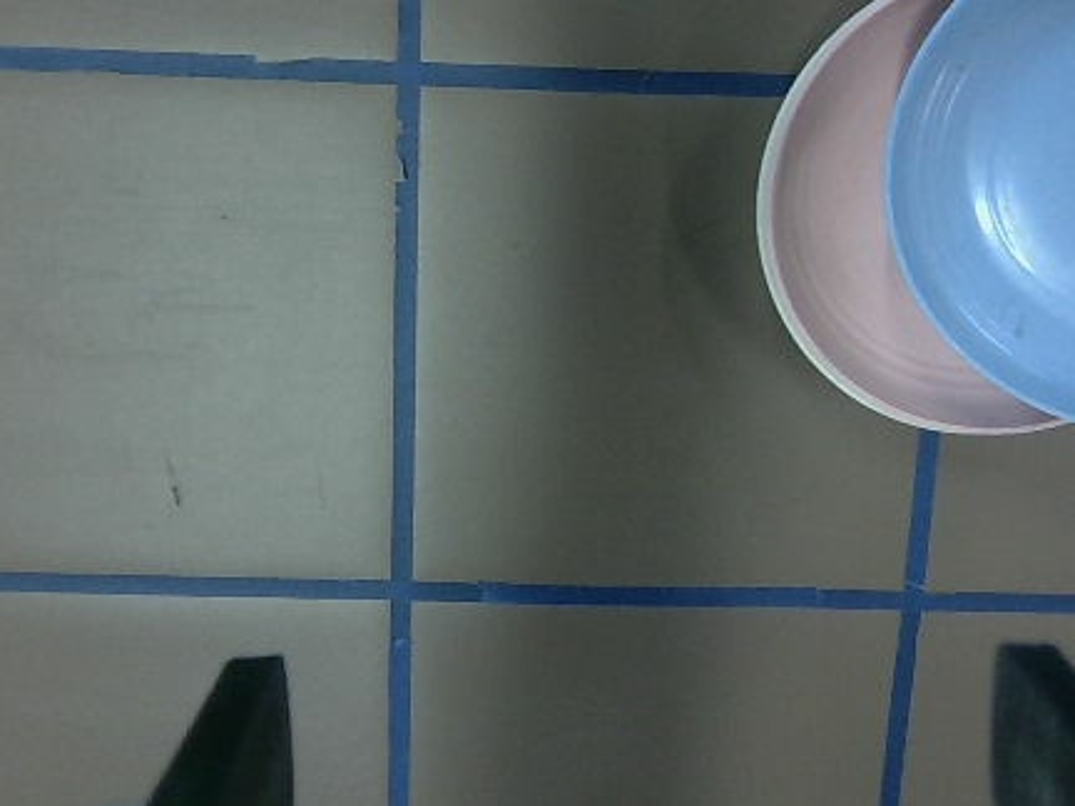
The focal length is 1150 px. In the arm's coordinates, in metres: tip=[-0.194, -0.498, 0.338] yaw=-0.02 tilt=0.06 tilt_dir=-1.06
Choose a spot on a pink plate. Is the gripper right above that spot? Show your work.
Pink plate: pixel (849, 309)
Going straight down, the gripper lands at: (555, 265)
Offset right in the image ≈ 0.130 m
Offset up in the image ≈ -0.022 m
Image right, in the arm's axes = (cos(yaw), sin(yaw)) = (cos(-0.02), sin(-0.02)) = (1.000, -0.020)
Image up, in the arm's axes = (-sin(yaw), cos(yaw)) = (0.020, 1.000)
Move = offset right · image right + offset up · image up = 0.130 · (1.000, -0.020) + (-0.022) · (0.020, 1.000) = (0.130, -0.025) m
Target = tip + move = (-0.194, -0.498) + (0.130, -0.025) = (-0.064, -0.523) m
Distance to move = √(0.130² + (-0.025)²) = 0.132 m
Lined up (within 0.02 m)? 0.132 ≥ 0.02, so no
